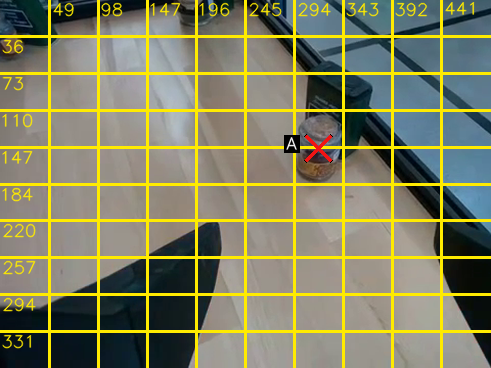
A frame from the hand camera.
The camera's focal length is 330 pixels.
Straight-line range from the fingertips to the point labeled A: 19.8 centimeters.
